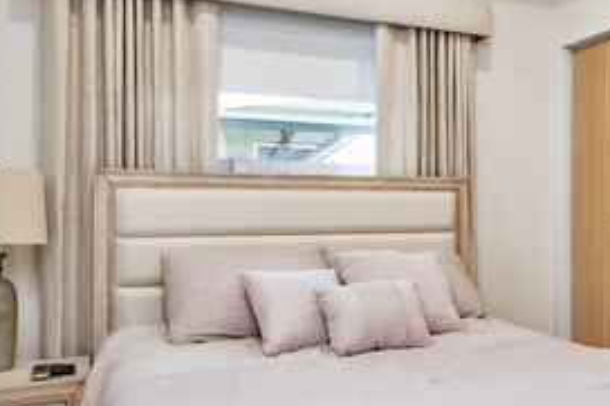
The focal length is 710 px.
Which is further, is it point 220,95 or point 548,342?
point 220,95

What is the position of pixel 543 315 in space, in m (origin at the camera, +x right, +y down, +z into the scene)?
(1.36, 0.64, 3.85)

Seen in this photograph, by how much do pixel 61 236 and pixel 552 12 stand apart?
9.18ft

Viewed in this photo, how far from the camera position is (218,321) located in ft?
8.91

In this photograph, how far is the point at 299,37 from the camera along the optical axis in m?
3.52

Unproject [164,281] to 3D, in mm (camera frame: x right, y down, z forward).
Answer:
(-529, 311, 2946)

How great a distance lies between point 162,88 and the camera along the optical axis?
10.6 ft

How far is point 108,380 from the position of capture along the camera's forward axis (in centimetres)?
235

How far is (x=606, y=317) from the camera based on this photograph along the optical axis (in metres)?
3.47

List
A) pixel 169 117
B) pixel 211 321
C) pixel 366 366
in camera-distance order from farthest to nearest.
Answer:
pixel 169 117 > pixel 211 321 > pixel 366 366

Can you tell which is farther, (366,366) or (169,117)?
(169,117)

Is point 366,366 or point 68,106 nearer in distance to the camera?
point 366,366

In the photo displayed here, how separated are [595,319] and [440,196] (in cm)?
108

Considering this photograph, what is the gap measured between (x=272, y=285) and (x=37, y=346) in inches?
42.7

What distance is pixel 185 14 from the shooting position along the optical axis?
3.25 metres

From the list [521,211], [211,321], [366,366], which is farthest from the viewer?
[521,211]

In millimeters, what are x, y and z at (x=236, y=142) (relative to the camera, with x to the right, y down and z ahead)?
(-296, -282, 3416)

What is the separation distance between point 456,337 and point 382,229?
0.86 meters

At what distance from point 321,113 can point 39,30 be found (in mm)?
1253

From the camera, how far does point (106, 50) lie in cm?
315

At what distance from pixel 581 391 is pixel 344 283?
4.09ft

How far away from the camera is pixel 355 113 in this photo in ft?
11.9

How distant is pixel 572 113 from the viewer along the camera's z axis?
3763 millimetres
